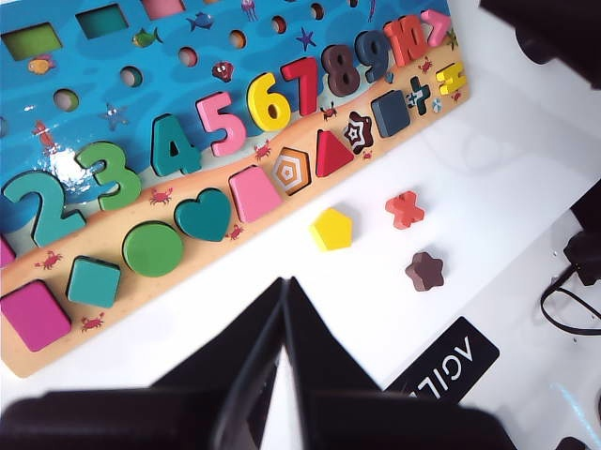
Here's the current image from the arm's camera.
From the viewpoint of this photo, the spot at pixel (523,55) is 50.8 cm away.
Checking the spot at pixel (460,344) against the spot at pixel (323,250), the farther from the camera turns out to be the spot at pixel (460,344).
The spot at pixel (397,100) has a depth from the camera of 37.3 cm.
From the lens, the spot at pixel (489,285) is about 46.7 cm away.
Subtracting the depth of the spot at pixel (52,277) from that of the spot at pixel (270,265) gives 7.6 cm.
The estimated distance from the spot at pixel (397,100) to the spot at pixel (323,250) is 15.1 cm.
